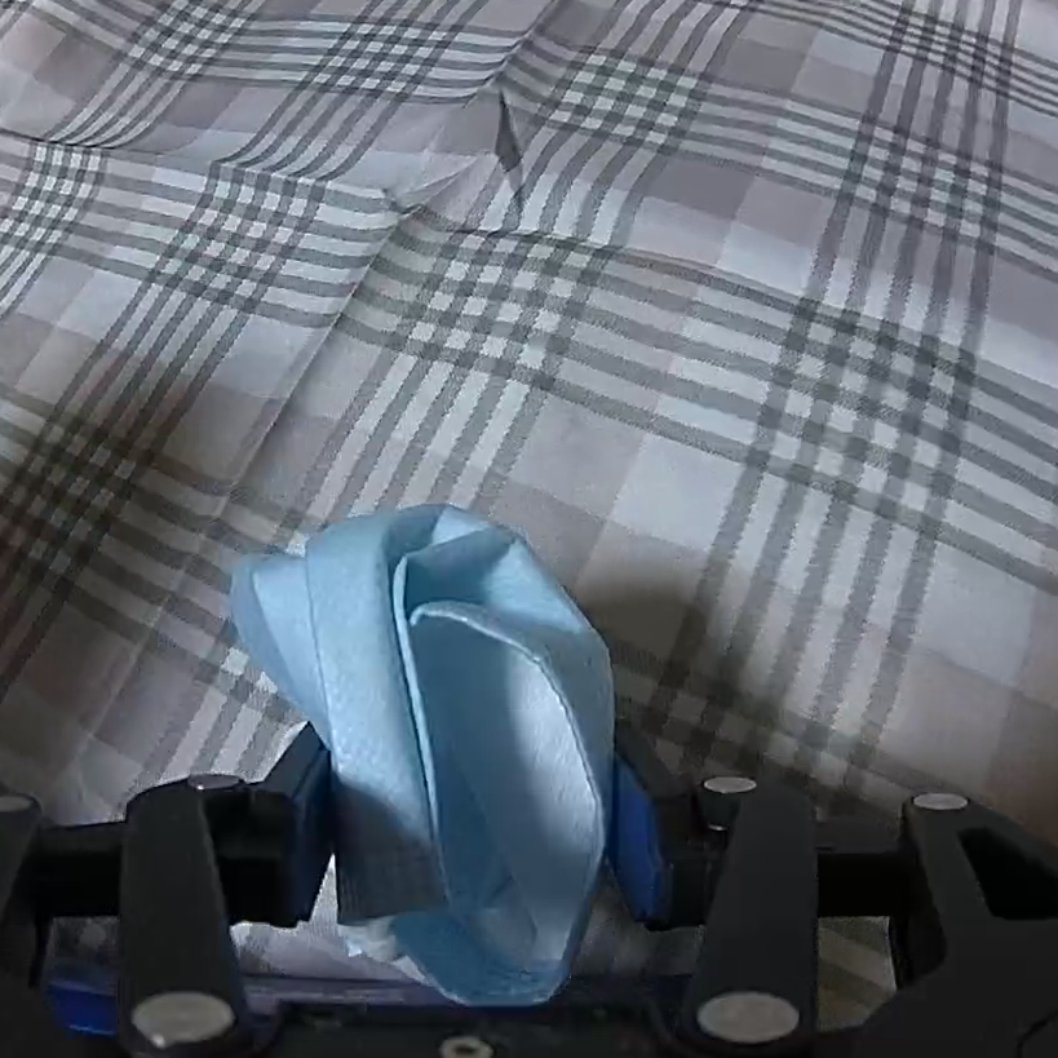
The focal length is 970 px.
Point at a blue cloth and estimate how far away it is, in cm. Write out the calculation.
Pixel: (443, 667)
Edges: (335, 799), (612, 700)
Apparent size = √((612 − 335)² + (799 − 700)²) = 294 px
True size ≈ 3.9 cm
Distance = focal length × true size ÷ apparent size = 970 × 3.9 ÷ 294 = 12.9 cm
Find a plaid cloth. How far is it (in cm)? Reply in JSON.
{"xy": [859, 147], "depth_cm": 25.4}
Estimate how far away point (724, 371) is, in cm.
21.8
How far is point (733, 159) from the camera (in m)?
0.255
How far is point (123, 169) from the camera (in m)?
0.305
